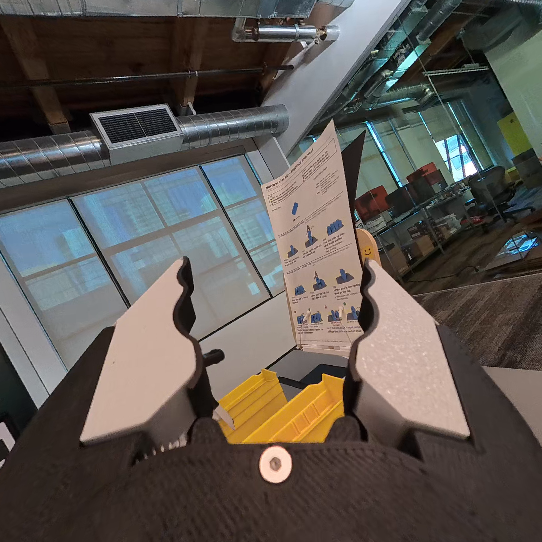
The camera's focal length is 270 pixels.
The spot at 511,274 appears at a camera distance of 7.8 feet.
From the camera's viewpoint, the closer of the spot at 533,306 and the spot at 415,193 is the spot at 533,306.
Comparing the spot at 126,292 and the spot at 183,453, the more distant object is the spot at 126,292.
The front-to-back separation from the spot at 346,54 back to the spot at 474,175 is 5.2 feet.
